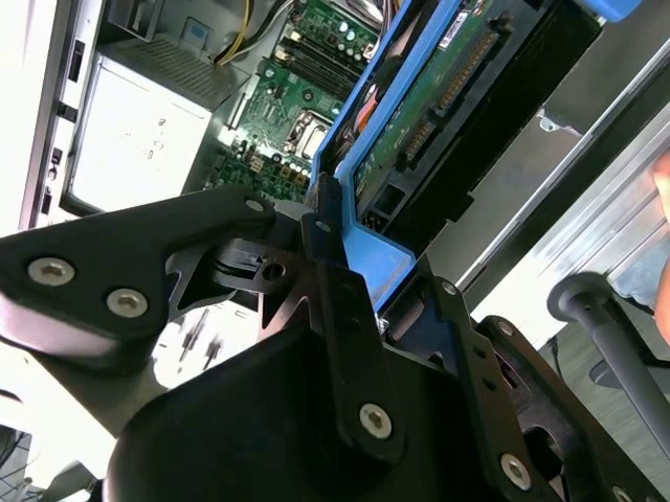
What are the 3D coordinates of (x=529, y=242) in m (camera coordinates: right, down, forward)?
(0.151, -0.005, 0.319)

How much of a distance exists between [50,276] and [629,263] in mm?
638

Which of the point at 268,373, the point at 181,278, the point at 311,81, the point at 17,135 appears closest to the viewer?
the point at 268,373

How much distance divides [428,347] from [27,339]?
8.7cm

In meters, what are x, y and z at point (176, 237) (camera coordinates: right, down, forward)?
(-0.032, -0.002, 0.084)

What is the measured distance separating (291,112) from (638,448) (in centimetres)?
261.1

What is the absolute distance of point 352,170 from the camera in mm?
158

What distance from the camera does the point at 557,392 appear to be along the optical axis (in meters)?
0.099

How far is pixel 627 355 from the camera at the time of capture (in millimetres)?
490

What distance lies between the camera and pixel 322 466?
0.199 feet

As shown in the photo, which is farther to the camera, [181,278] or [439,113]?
[439,113]

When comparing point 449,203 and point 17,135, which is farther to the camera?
point 17,135

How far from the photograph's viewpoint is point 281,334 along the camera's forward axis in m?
0.081

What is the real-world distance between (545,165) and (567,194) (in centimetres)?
3.1

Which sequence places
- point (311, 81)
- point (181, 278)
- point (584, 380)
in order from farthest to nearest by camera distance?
point (584, 380) > point (311, 81) > point (181, 278)

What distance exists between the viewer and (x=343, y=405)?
0.064 m

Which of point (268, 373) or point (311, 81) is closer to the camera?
point (268, 373)

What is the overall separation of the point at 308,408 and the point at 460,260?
0.322 meters

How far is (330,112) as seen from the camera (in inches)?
16.60

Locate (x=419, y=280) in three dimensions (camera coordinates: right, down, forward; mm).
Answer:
(27, 10, 130)

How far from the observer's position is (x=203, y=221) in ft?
0.304

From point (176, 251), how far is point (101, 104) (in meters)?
0.257

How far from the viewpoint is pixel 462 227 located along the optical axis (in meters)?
0.421
